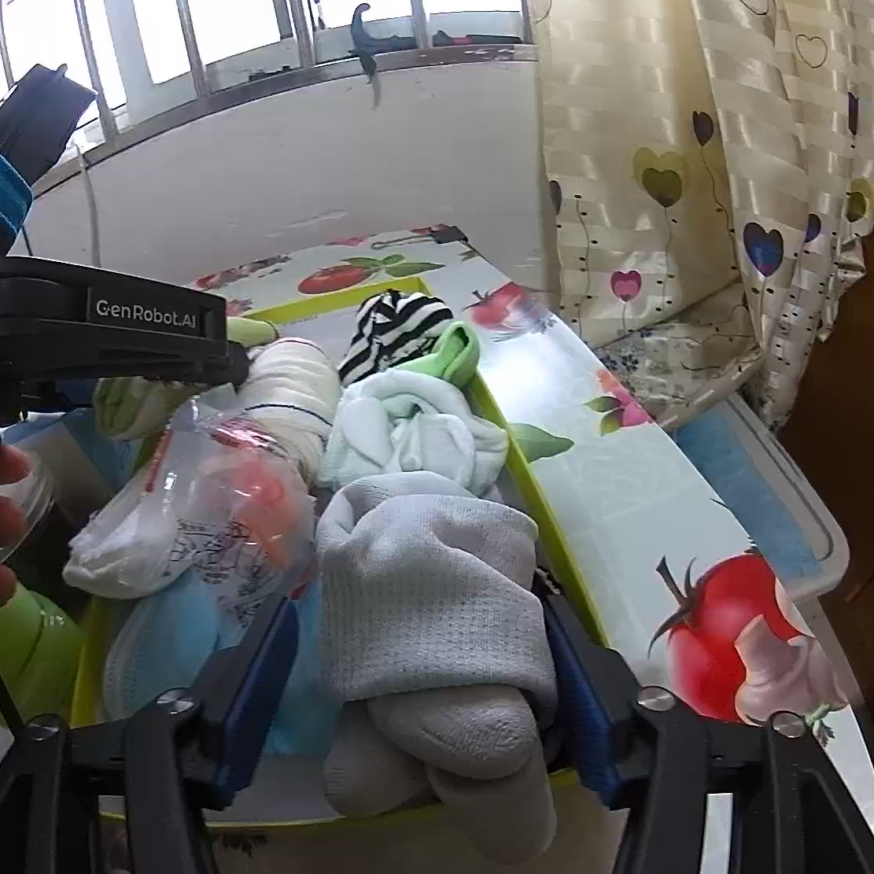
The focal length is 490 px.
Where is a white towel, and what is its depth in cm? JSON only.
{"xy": [398, 421], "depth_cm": 16.1}
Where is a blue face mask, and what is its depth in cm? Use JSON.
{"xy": [175, 627], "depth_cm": 13.2}
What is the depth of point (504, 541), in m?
0.102
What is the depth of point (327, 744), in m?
0.119
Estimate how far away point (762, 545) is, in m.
0.483
